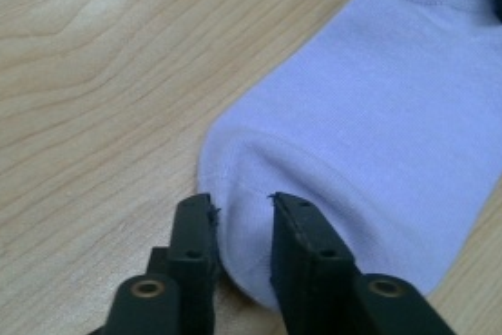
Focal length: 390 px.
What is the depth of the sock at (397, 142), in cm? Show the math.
Real size ~ 8.1 cm
Opposite edges: (288, 59), (481, 206)
Size in pixels = sqrt((481 - 288)**2 + (206 - 59)**2) = 243 px
Depth = focal length * real size / size in pixels = 390 * 8.1 / 243 = 13.0 cm
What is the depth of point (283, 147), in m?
0.106
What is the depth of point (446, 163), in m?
0.131
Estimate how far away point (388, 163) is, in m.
0.128
